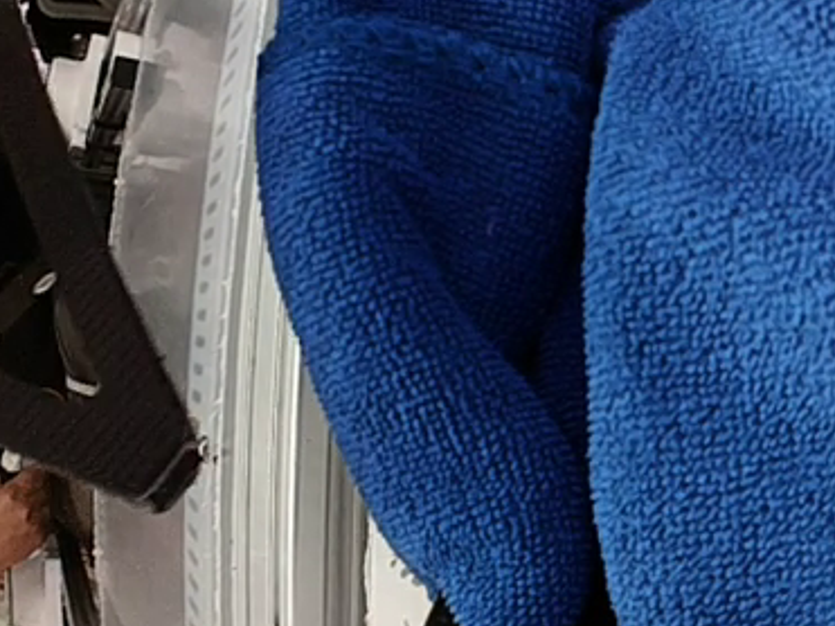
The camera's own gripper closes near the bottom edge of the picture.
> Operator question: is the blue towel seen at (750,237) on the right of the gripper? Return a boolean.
true
